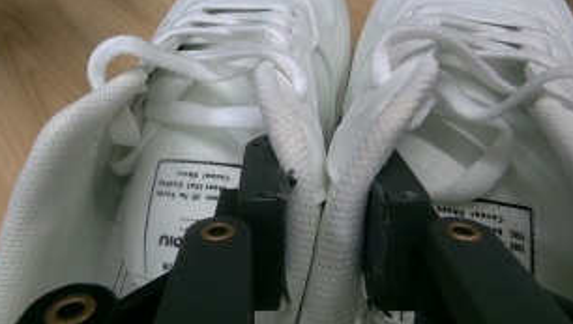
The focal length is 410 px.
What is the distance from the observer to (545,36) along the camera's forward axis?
0.14m

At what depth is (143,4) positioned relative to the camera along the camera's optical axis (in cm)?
27.9

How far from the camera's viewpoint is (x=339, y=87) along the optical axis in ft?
0.56

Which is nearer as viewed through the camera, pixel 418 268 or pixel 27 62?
pixel 418 268

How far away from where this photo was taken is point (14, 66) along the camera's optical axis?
0.27 metres

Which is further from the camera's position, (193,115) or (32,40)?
(32,40)

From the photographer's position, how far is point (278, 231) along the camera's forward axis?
80mm

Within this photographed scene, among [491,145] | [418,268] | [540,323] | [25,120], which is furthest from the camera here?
[25,120]

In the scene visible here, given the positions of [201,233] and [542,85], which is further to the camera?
[542,85]

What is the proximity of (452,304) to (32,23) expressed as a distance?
32.8cm

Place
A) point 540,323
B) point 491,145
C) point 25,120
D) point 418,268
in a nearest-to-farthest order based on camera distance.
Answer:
point 540,323 < point 418,268 < point 491,145 < point 25,120

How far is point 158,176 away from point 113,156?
0.050 feet

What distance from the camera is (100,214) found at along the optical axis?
0.399ft

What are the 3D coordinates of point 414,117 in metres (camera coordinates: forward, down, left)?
(0.104, -0.012, -0.033)

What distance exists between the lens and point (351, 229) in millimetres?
88

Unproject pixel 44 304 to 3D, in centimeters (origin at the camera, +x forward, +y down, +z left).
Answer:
(5.8, 2.0, 3.5)

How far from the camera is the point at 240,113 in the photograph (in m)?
0.13

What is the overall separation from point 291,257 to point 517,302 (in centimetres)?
4.5

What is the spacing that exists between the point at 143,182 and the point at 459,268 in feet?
0.33

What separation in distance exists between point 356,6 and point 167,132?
16.5 cm

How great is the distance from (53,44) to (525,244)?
0.969 ft

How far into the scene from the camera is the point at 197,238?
0.231 ft

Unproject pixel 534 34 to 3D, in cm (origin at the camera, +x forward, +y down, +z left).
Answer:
(13.5, -4.3, -8.4)
